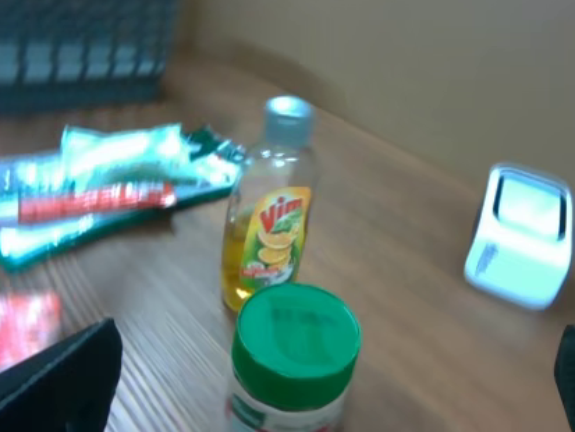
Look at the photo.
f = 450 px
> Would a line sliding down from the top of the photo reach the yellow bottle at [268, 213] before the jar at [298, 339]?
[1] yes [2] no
[1] yes
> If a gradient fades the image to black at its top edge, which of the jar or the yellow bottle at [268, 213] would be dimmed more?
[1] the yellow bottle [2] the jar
[1] the yellow bottle
